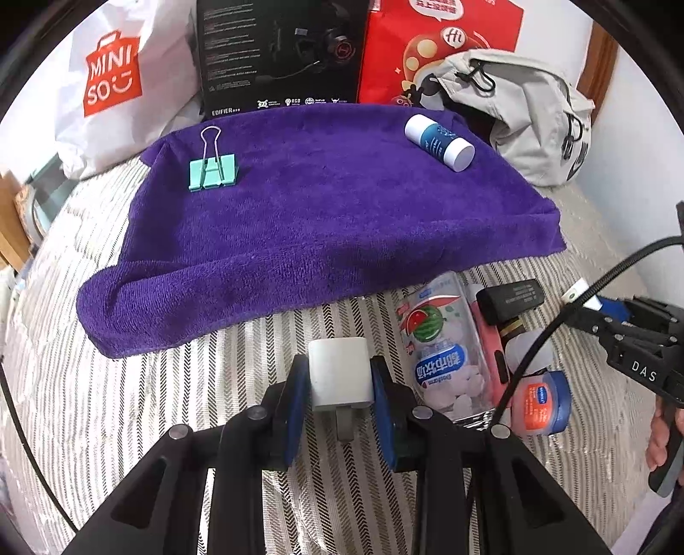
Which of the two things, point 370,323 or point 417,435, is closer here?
point 417,435

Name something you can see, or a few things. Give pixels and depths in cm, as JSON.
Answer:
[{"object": "purple towel", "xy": [324, 222], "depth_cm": 17.3}, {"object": "small white charger plug", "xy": [337, 371], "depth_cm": 10.0}]

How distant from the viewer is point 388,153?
0.235 m

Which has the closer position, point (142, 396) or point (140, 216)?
point (142, 396)

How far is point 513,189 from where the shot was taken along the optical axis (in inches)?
7.90

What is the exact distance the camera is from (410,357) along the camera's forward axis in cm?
13.2

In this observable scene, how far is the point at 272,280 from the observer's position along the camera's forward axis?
0.393 feet

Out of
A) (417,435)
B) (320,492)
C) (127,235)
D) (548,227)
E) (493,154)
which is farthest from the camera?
(493,154)

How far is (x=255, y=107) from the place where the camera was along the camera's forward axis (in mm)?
274

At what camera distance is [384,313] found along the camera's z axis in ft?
0.479

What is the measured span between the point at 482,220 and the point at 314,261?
0.356ft

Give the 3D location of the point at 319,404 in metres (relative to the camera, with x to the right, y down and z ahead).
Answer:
(-0.007, 0.041, 0.094)

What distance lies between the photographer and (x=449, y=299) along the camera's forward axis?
112 mm

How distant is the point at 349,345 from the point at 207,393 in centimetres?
7.6

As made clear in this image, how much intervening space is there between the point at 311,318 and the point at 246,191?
0.395 ft

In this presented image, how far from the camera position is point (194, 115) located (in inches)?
10.00

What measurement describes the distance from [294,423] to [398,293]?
10.1 centimetres

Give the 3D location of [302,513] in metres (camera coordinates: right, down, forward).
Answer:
(-0.016, 0.099, 0.088)
